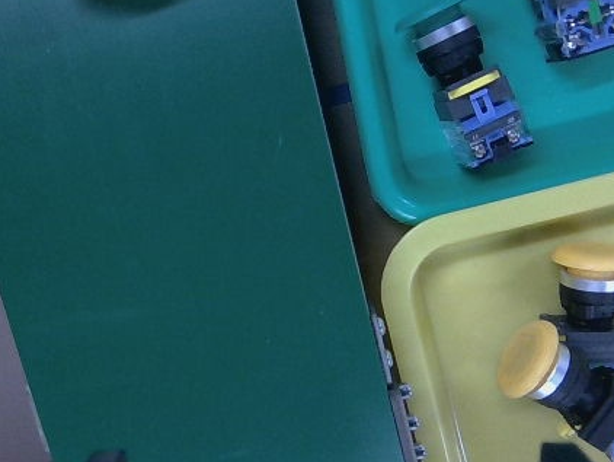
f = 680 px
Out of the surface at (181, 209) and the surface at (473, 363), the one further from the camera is the surface at (473, 363).
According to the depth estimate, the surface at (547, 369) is 29.6 cm from the camera.
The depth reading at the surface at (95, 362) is 28.8 cm.
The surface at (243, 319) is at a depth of 28.5 cm.
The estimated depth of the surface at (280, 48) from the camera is 26.7 cm.
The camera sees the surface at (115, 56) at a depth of 26.7 cm.
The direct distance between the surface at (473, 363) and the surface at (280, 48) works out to 19.6 cm.
